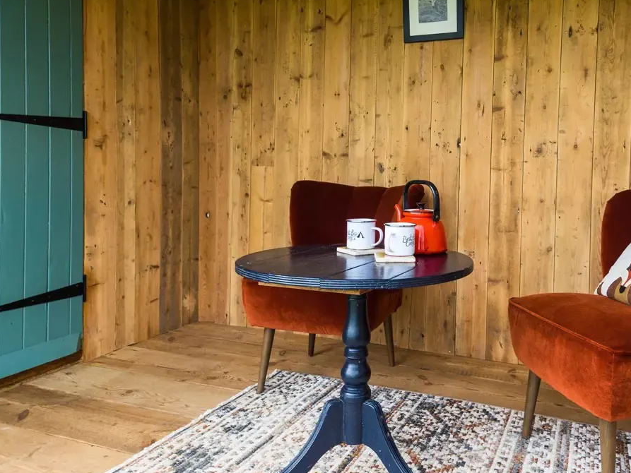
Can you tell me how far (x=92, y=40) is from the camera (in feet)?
9.52

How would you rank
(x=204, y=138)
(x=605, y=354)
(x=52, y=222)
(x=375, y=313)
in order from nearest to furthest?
(x=605, y=354) < (x=375, y=313) < (x=52, y=222) < (x=204, y=138)

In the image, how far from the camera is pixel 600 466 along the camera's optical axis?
1567 millimetres

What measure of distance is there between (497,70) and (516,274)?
41.2 inches

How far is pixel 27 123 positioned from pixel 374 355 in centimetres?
197

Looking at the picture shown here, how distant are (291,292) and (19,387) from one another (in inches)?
51.9

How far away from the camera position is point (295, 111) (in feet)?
10.5

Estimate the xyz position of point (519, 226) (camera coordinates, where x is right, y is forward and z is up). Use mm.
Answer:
(1041, 2590, 56)

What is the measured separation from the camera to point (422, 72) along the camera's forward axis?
2.76 m

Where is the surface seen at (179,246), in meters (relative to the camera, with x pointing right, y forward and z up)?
(-0.78, 3.53, -0.04)

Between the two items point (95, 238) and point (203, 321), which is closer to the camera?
point (95, 238)

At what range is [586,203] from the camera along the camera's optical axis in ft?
7.89

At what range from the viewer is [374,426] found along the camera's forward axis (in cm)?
163

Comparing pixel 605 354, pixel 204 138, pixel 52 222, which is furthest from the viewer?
pixel 204 138

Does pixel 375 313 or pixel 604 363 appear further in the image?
pixel 375 313

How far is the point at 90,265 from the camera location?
3.04m

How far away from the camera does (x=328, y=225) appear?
2.67 meters

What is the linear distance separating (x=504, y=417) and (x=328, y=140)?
1742mm

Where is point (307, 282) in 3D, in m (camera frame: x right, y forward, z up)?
(0.00, 1.36, -0.10)

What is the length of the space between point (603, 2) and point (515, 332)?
1.63 m

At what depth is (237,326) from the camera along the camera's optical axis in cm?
355

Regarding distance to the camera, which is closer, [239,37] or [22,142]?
[22,142]

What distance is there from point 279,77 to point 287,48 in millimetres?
177
